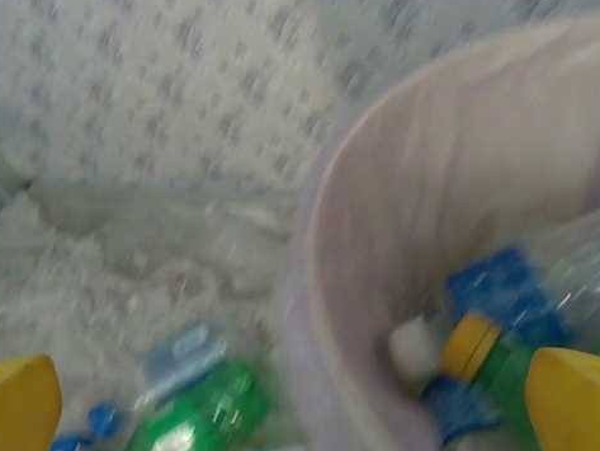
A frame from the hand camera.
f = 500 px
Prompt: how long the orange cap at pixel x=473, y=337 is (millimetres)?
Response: 32 millimetres

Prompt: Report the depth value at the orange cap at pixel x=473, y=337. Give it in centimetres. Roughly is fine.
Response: 23 centimetres

